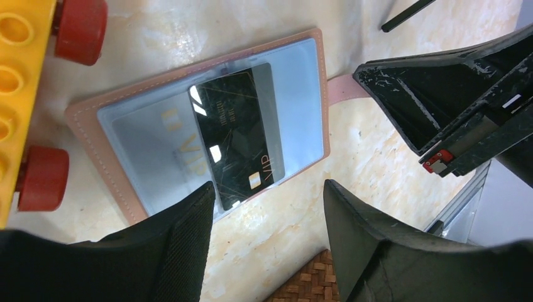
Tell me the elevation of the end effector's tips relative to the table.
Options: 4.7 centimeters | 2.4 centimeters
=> 4.7 centimeters
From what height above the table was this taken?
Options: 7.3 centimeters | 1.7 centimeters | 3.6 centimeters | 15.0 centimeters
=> 15.0 centimeters
